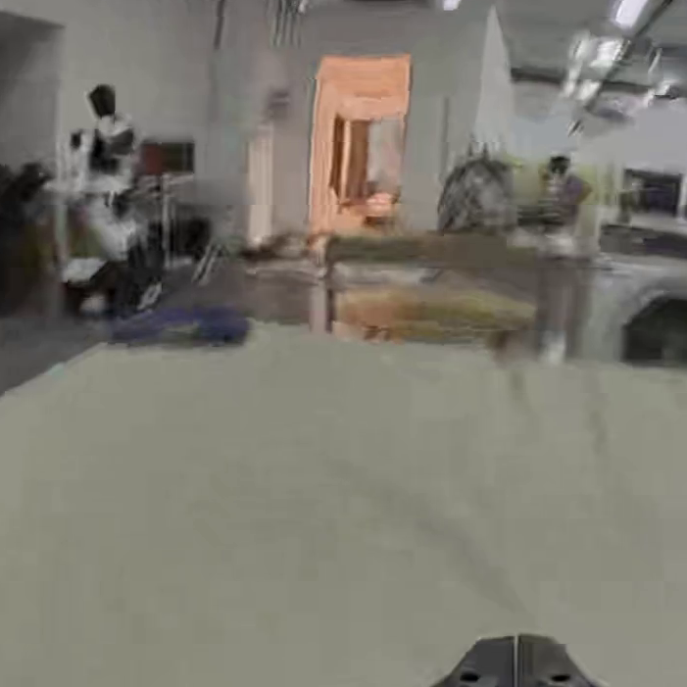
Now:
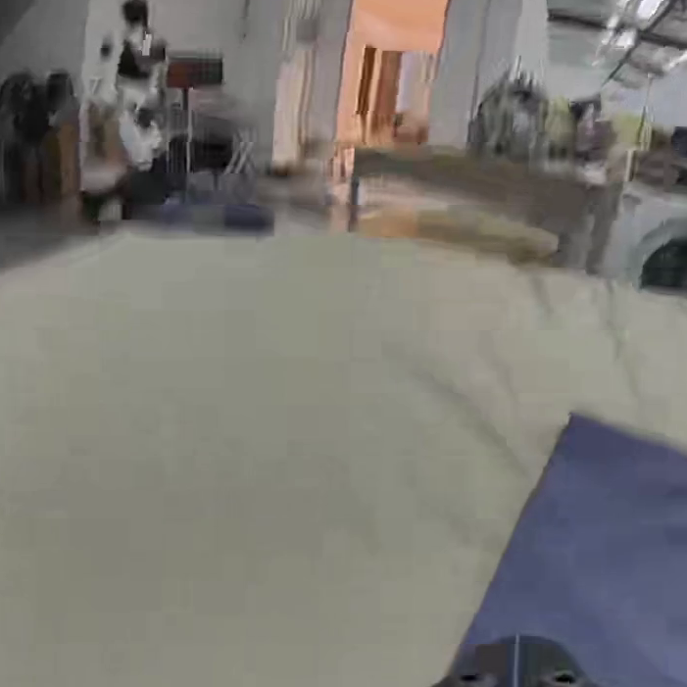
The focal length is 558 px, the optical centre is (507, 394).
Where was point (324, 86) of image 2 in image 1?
[295, 163]
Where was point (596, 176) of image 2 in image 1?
[568, 245]
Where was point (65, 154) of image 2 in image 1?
[43, 245]
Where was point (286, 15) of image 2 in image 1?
[253, 93]
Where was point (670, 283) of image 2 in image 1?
[651, 347]
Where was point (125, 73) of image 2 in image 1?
[97, 165]
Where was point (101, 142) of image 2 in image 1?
[78, 234]
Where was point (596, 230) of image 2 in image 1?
[573, 302]
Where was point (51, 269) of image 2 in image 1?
[31, 399]
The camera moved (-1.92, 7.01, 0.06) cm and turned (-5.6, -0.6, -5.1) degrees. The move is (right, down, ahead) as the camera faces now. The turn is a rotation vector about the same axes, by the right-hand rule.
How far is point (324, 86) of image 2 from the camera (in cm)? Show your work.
Same point in image 1: (295, 163)
Lens distortion: too large to triangulate
Depth by eye ~ 571.5 cm
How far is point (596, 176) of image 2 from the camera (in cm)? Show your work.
Same point in image 1: (568, 245)
Lens distortion: too large to triangulate
Depth by eye ~ 163.0 cm
